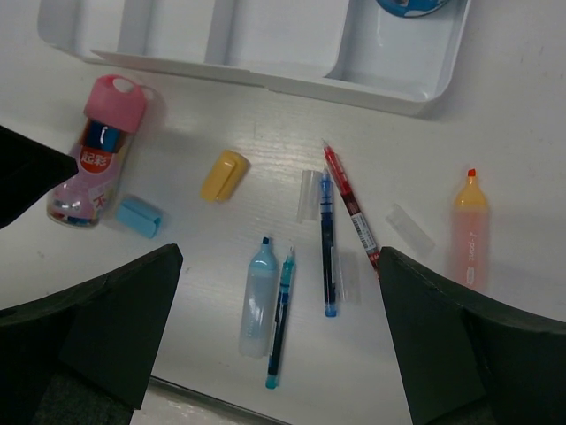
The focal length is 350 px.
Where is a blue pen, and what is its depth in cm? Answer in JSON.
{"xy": [281, 312], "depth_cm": 28.9}
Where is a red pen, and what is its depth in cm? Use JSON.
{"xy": [363, 229], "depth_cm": 27.0}
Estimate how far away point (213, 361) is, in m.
0.312
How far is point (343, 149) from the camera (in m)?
0.278
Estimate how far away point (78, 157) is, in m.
0.285
